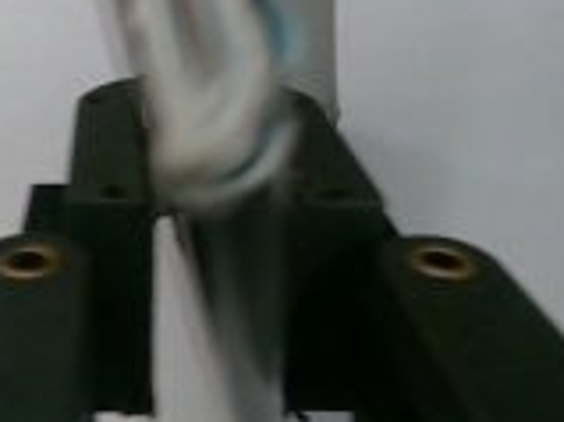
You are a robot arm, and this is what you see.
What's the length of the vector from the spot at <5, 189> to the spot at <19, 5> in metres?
0.122
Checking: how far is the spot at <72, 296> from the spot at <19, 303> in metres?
0.005
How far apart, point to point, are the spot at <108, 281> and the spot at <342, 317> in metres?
0.026
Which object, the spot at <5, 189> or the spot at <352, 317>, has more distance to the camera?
spot at <5, 189>
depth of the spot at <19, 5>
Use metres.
0.405
